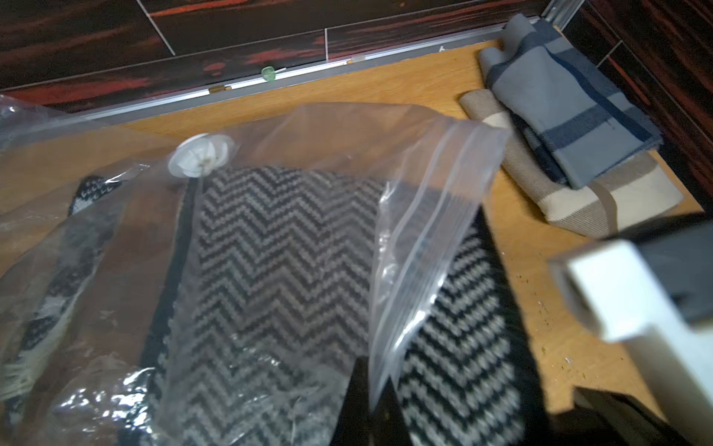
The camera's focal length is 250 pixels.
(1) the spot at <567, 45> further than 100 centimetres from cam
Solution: No
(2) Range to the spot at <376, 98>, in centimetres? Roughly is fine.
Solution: ~42 centimetres
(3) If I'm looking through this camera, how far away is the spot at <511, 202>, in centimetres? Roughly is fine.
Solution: ~37 centimetres
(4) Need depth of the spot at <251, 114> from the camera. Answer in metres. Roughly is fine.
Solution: ~0.39 metres
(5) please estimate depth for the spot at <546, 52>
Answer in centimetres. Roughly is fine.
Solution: ~40 centimetres
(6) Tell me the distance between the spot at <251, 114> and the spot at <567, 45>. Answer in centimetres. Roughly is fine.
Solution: ~55 centimetres
